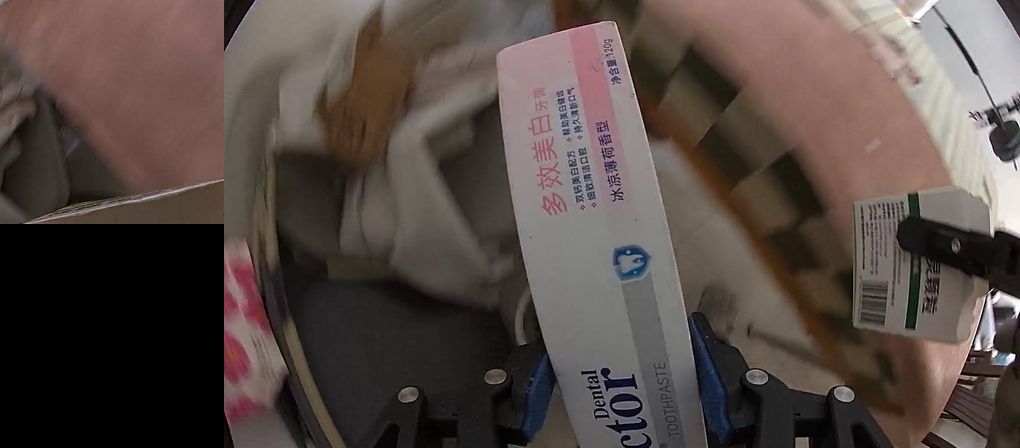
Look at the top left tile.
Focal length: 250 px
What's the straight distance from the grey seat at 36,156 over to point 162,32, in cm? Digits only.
51.9
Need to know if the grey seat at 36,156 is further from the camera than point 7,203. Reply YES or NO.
YES
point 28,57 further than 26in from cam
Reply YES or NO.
NO
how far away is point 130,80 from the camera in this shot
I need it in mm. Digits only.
254
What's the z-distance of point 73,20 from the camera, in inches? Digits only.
12.9
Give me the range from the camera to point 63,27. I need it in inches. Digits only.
13.0
